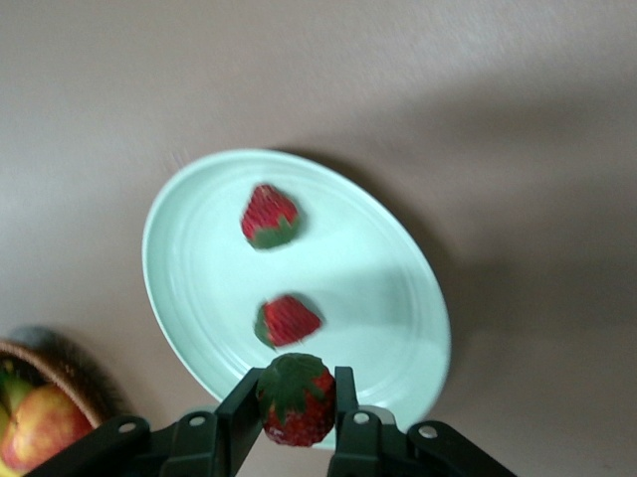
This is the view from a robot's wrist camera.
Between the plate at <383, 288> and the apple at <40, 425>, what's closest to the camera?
plate

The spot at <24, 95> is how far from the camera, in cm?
27.4

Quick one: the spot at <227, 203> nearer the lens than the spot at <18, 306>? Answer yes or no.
yes

